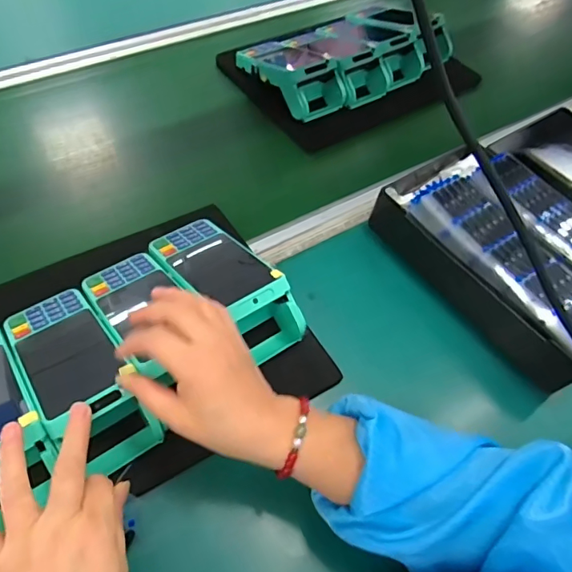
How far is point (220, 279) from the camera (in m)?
0.42
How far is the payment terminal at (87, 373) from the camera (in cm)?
39.4
